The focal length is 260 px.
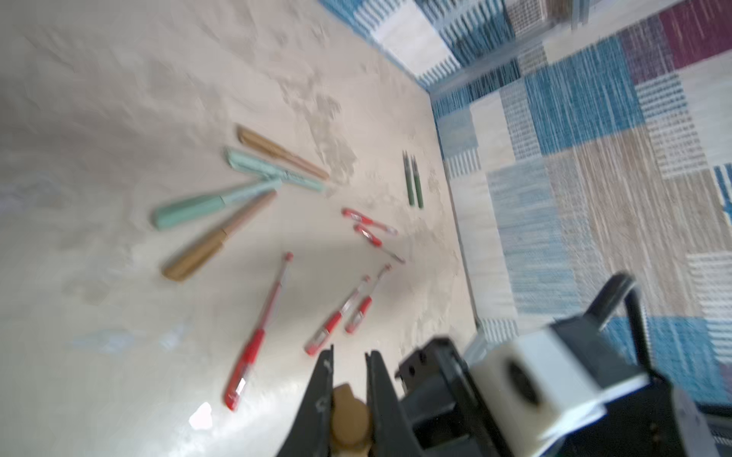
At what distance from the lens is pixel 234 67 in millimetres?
306

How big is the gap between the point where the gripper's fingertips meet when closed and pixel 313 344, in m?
0.239

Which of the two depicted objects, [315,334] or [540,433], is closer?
[540,433]

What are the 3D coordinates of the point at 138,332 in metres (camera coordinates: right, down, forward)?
(-0.165, 0.081, 0.200)

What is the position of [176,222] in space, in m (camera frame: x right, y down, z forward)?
(-0.154, 0.002, 0.227)

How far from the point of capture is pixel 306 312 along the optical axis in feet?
1.044

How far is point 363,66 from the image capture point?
0.544 meters

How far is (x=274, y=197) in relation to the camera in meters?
0.311

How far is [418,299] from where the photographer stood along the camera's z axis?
1.737 feet

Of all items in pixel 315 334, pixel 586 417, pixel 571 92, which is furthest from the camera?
pixel 571 92

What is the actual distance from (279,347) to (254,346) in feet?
0.115

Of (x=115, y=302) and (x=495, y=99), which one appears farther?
(x=495, y=99)

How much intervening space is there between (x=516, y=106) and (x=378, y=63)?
0.431 m

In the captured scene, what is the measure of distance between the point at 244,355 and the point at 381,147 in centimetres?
42.5

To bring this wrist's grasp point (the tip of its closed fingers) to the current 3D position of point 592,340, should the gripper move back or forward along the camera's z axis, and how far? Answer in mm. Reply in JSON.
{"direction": "forward", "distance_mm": 19}

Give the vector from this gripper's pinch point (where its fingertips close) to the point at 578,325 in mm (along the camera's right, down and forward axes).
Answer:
(105, -6, 24)

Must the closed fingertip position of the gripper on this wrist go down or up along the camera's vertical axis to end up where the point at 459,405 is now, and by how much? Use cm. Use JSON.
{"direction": "down", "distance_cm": 5.4}

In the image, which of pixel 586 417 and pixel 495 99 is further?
pixel 495 99

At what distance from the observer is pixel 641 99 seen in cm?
57.3

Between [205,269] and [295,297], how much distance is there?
107 millimetres

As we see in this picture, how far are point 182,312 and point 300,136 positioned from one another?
0.815ft

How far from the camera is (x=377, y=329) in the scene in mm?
414

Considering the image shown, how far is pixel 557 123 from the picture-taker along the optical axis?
2.199 feet

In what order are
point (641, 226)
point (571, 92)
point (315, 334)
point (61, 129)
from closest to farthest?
point (61, 129), point (315, 334), point (641, 226), point (571, 92)

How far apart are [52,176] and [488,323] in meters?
0.939

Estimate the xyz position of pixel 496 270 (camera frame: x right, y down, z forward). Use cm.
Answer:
(43.9, 14.0, 77.2)

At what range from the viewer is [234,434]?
0.773 ft
